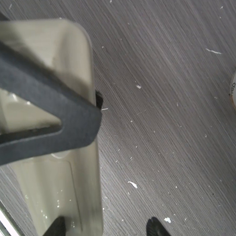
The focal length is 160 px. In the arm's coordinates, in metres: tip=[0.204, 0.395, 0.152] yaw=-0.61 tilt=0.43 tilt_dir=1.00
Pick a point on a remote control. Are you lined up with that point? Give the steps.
Remote control: at (60, 183)
Where the gripper would land: (105, 218)
Offset right in the image ~ -0.023 m
Offset up in the image ~ 0.026 m
Image right, in the arm's axes = (cos(yaw), sin(yaw)) = (cos(-0.61), sin(-0.61)) = (0.820, -0.573)
Image up, in the arm's axes = (-sin(yaw), cos(yaw)) = (0.573, 0.820)
Move = offset right * image right + offset up * image up = -0.023 * (0.820, -0.573) + 0.026 * (0.573, 0.820) = (-0.004, 0.034) m
Target = tip + move = (0.204, 0.395) + (-0.004, 0.034) = (0.200, 0.429) m
Distance to move = sqrt((-0.004)**2 + 0.034**2) = 0.034 m
Lined up (within 0.02 m)? 0.034 >= 0.02, so no
